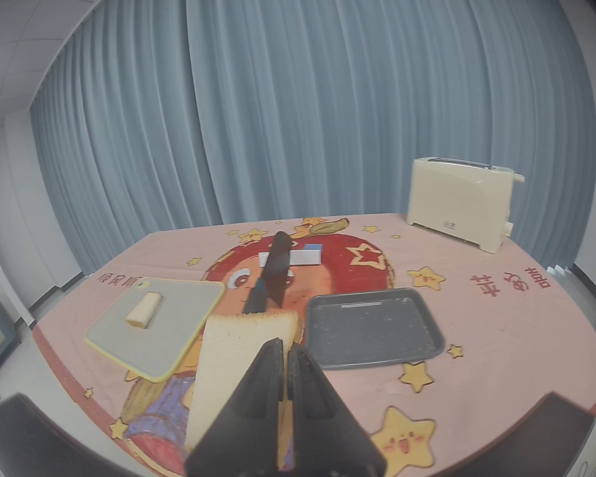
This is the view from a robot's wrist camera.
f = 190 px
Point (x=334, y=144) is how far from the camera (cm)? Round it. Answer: 90 centimeters
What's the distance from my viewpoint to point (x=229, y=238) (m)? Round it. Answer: 0.52 meters
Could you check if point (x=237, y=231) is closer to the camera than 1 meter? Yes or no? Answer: Yes
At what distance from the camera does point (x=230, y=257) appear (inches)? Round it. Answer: 17 inches
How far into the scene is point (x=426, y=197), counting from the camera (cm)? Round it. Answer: 39 centimeters
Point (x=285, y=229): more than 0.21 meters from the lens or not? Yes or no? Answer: Yes
